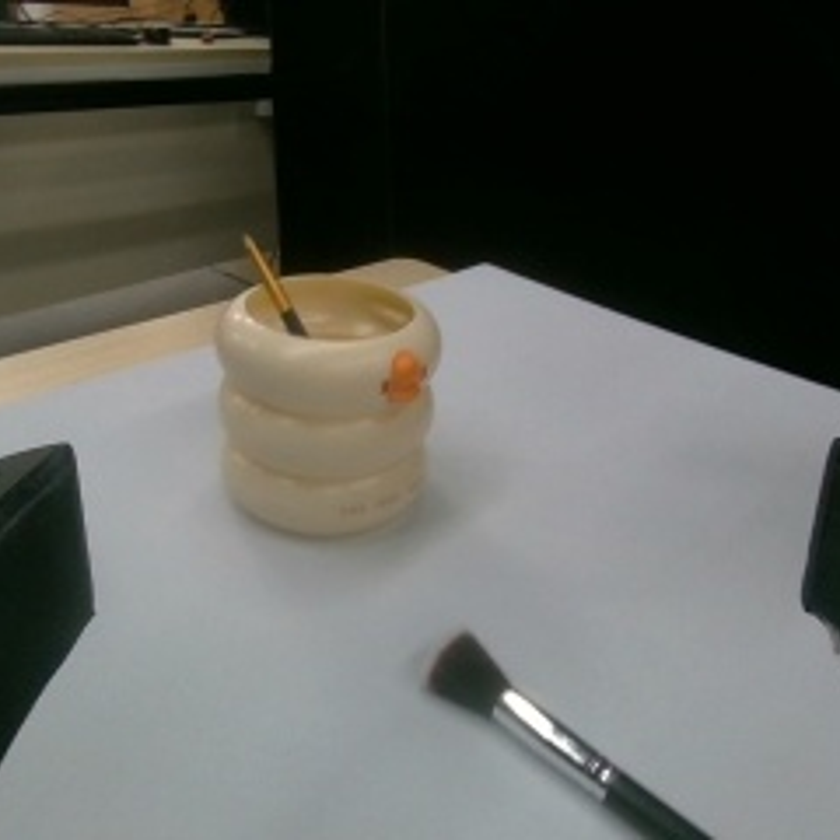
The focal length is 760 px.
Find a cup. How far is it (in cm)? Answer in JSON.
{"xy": [327, 393], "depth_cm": 31.0}
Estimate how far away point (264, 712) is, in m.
0.268
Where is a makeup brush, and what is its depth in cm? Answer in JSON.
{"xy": [467, 677], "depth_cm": 27.2}
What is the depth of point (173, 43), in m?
1.671
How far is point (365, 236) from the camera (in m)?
1.597
